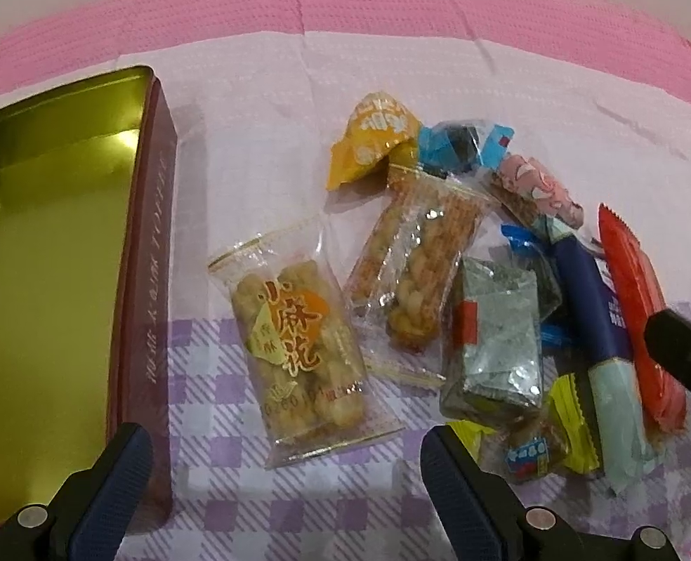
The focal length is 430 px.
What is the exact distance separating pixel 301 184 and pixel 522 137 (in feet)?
0.48

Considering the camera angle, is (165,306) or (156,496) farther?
(165,306)

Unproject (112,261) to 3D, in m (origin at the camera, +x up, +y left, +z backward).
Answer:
(0.011, 0.117, -0.197)

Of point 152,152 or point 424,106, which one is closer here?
point 152,152

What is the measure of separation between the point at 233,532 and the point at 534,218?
198 millimetres

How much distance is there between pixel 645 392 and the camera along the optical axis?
14.6 centimetres

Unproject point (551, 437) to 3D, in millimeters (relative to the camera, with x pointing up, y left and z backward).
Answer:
(-58, -82, -148)

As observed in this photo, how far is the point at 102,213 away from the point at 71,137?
8.2 centimetres

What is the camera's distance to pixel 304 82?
10.62 inches

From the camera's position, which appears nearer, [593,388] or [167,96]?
[593,388]

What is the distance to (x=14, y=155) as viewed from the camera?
0.23 m

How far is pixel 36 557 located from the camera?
0.05m

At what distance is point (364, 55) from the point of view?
0.952 ft

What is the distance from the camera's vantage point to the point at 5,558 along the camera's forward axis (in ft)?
0.15

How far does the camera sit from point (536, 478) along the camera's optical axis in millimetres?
148

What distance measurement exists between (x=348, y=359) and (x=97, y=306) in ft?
0.41

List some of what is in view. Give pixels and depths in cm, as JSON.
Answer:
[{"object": "toffee tin", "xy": [2, 288], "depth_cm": 18.7}]

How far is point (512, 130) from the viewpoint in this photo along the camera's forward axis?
0.768ft
